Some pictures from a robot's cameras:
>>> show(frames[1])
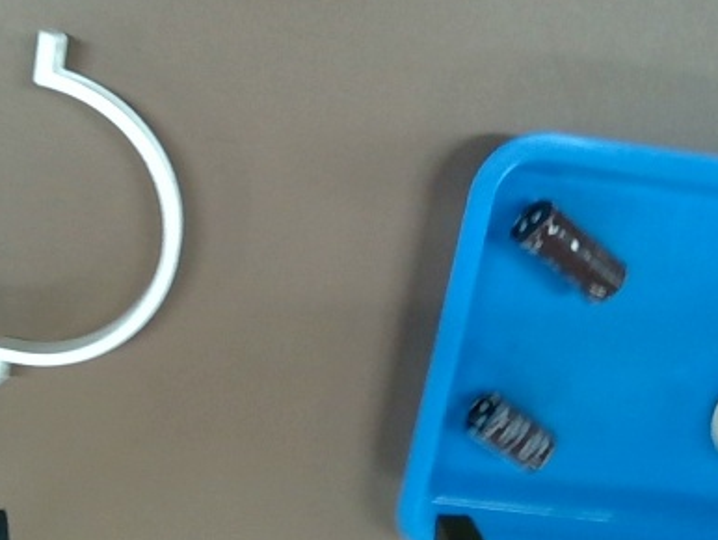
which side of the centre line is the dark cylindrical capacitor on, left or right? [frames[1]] Right
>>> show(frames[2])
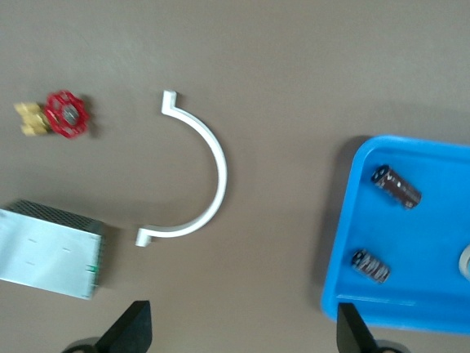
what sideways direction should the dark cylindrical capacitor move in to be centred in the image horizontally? Left
